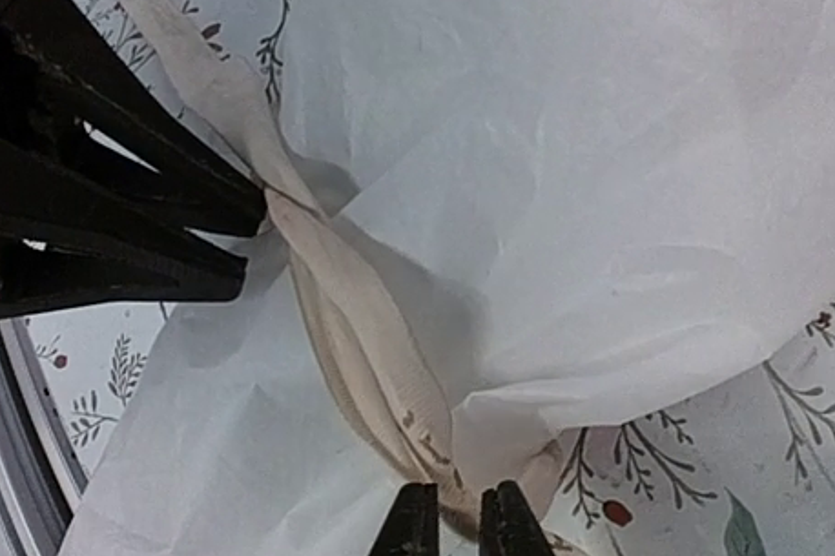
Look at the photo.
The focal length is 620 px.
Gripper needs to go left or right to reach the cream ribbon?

left

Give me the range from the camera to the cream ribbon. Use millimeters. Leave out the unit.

122

